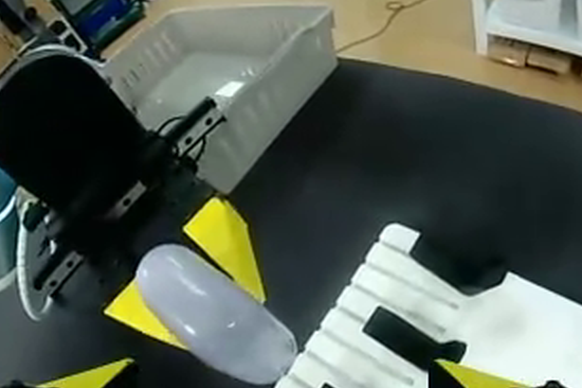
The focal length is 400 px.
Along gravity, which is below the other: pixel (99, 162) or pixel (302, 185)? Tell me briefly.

Pixel (302, 185) is lower.

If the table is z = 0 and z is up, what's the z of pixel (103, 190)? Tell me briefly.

Its height is 0.165 metres.

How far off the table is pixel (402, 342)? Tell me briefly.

Its height is 0.029 metres.

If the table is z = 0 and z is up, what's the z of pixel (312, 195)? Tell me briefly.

Its height is 0.000 metres.

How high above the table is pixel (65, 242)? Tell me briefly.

It's 0.162 metres up.

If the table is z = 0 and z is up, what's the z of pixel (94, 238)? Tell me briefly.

Its height is 0.155 metres.

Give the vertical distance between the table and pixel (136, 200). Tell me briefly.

It's 0.152 metres up.

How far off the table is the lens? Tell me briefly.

The camera is at 0.269 metres.

